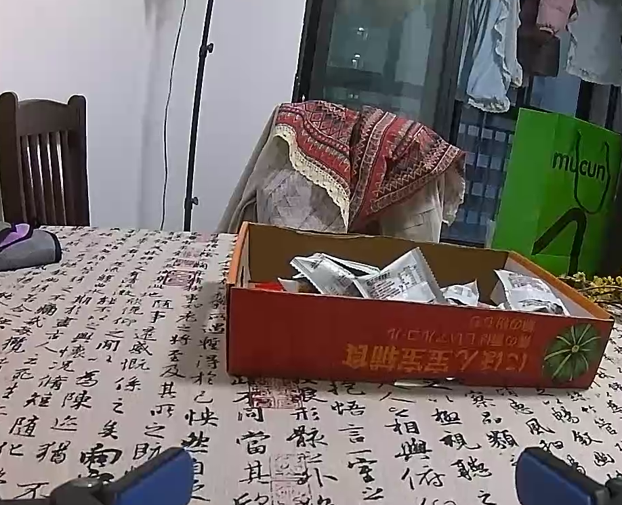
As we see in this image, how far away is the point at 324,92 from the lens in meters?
2.142

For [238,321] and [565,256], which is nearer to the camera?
[238,321]

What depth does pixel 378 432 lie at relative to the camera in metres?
0.316

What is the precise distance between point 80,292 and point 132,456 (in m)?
0.288

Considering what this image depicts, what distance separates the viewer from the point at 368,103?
220.3 cm

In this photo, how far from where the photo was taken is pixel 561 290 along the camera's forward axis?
47.6cm

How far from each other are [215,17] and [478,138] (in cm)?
247.1

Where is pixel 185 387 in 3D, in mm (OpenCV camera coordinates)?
(-91, 94, 347)

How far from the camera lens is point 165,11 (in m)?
1.722

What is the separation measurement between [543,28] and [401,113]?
112.9 centimetres

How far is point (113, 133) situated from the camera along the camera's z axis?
1.555 meters

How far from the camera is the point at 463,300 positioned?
47.4cm

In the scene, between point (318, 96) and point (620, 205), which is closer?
point (620, 205)

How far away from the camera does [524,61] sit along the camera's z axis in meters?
2.787

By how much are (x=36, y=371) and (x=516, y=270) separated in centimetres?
51.6

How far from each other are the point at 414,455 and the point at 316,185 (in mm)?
1018

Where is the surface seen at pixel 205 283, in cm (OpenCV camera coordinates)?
(-12.0, 3.4, 56.9)

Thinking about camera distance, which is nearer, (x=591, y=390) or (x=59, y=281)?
(x=591, y=390)

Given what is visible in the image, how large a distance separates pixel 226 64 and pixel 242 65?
6.9 cm

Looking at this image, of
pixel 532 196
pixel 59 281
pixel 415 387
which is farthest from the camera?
pixel 532 196

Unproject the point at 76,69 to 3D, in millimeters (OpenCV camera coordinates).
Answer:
(-616, -497, 1175)

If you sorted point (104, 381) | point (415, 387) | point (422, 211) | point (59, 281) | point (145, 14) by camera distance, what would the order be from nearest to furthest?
1. point (104, 381)
2. point (415, 387)
3. point (59, 281)
4. point (422, 211)
5. point (145, 14)

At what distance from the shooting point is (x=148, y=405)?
31.9cm
